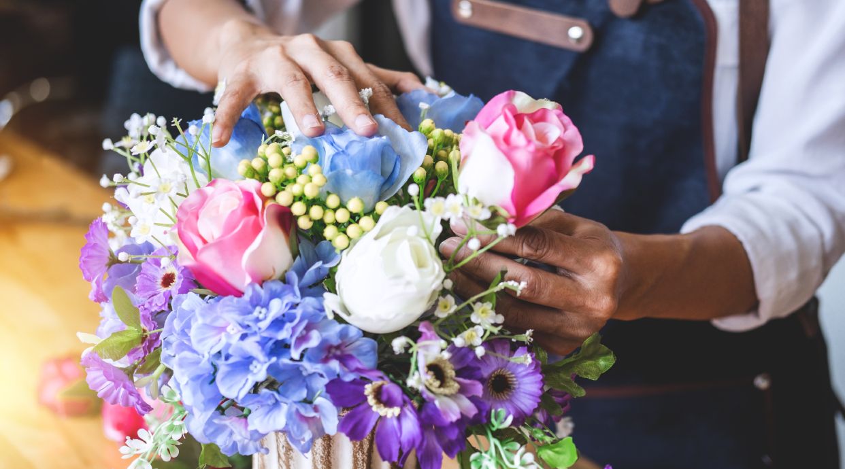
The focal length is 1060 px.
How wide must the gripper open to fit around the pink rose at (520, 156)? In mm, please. 95 mm
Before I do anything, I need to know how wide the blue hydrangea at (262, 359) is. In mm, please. 133 mm
